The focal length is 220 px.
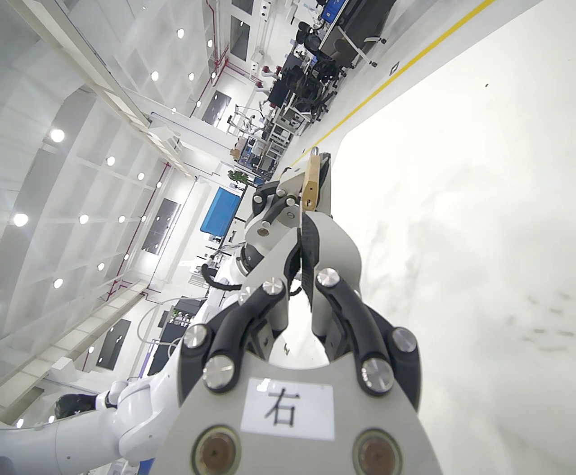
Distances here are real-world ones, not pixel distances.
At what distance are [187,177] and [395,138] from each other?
248.36 inches

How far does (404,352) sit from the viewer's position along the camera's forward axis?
6.5 cm

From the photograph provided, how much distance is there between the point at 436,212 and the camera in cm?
26.6

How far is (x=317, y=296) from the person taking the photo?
8.8cm

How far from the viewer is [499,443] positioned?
13.9 cm

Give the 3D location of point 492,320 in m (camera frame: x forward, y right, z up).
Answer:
(0.175, 0.169, -0.078)

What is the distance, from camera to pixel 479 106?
0.839ft

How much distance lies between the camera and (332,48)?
3.00 meters

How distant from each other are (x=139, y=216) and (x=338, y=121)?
5.35 meters

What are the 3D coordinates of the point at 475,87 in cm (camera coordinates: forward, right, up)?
(26.9, 24.1, 18.8)

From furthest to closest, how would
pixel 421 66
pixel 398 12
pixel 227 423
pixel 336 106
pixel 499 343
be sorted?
1. pixel 336 106
2. pixel 398 12
3. pixel 421 66
4. pixel 499 343
5. pixel 227 423

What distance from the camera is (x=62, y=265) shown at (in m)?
3.52

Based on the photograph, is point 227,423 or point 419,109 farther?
point 419,109

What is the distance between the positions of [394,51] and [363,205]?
2.65 meters

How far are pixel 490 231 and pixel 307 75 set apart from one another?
453.6 centimetres

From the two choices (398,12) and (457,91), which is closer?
(457,91)

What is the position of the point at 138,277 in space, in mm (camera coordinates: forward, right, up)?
(5410, -4062, -1262)

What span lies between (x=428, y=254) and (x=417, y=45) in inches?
94.67

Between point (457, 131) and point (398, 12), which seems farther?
point (398, 12)

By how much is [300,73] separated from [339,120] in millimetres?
1615

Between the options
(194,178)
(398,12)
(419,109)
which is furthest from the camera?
(194,178)

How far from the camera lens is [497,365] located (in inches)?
6.34

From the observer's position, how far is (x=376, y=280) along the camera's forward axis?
320mm
